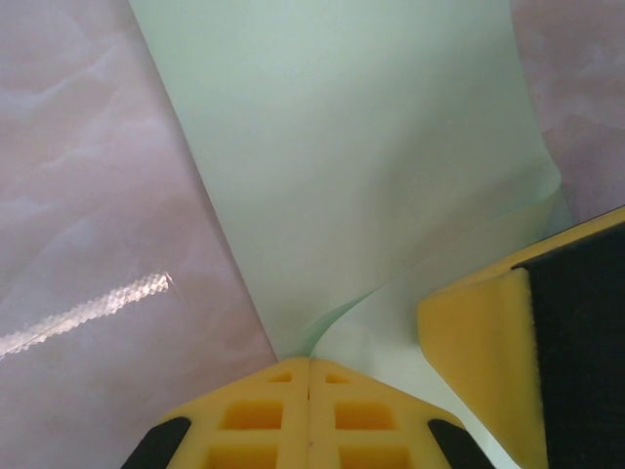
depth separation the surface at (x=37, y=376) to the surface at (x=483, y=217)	24 millimeters
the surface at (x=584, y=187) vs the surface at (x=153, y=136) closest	The surface at (x=153, y=136)
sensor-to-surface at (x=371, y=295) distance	100 millimeters
